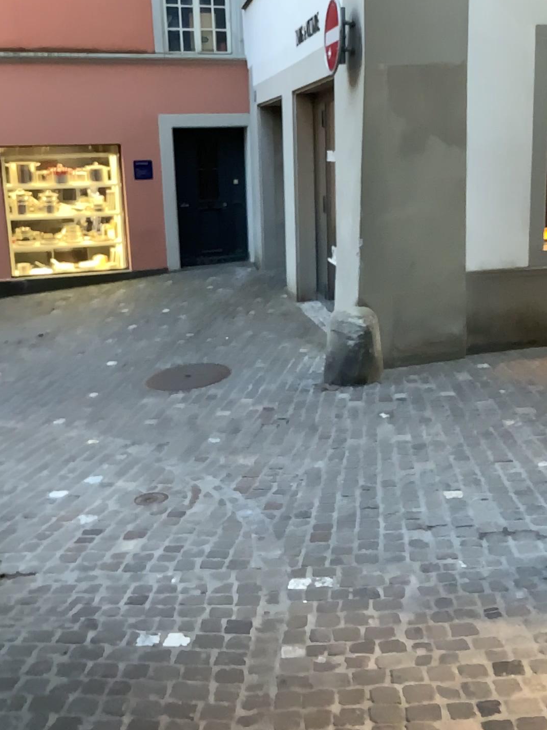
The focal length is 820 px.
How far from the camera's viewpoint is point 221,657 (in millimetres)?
2714

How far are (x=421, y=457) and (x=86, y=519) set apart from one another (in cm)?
184

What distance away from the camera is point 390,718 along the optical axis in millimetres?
2325

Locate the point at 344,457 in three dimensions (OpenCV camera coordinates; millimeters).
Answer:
(405, 528, 4703)

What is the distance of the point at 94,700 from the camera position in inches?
96.7

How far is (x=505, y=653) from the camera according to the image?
2.62 metres

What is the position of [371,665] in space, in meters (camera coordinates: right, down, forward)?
(0.31, 0.94, 2.62)

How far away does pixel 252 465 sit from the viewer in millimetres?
4683

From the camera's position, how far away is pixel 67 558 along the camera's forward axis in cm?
356

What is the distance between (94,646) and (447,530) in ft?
5.35

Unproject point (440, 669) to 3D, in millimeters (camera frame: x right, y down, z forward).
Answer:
(514, 933, 2568)

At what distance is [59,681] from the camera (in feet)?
8.40

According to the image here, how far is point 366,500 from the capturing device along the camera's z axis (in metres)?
4.09

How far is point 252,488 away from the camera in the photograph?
435 cm
